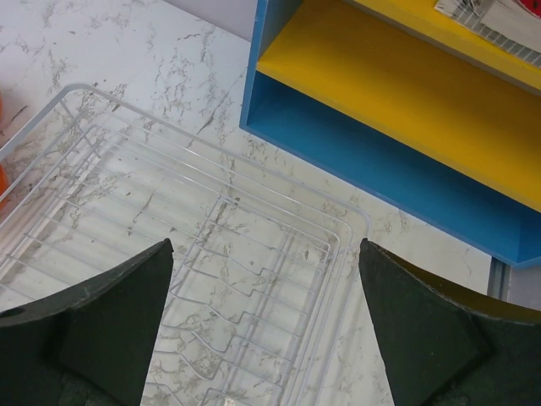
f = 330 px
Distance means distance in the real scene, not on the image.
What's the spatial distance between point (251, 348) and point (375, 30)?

about 19.1 inches

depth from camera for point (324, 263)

about 18.6 inches

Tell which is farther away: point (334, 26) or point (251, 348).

point (334, 26)

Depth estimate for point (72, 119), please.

about 19.5 inches

